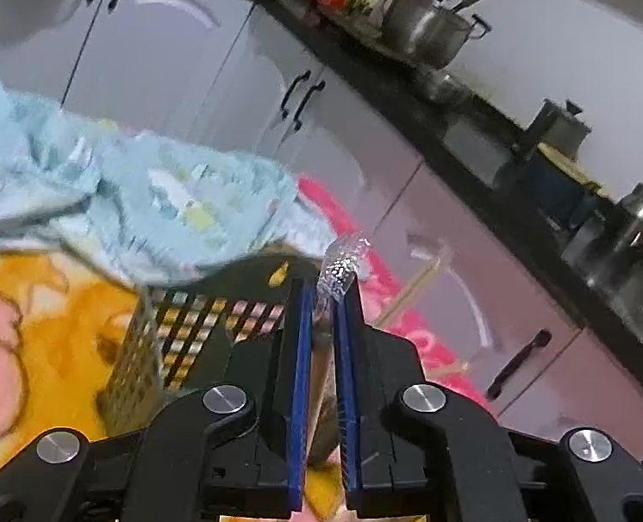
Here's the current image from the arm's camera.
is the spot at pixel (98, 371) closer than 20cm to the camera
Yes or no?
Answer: no
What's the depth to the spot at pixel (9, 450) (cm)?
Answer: 28.6cm
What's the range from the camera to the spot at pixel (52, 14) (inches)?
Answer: 44.3in
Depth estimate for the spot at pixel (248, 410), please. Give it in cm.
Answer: 7.9cm
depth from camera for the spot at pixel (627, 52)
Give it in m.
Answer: 1.074m
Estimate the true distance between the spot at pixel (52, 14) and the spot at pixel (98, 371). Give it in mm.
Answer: 1149mm
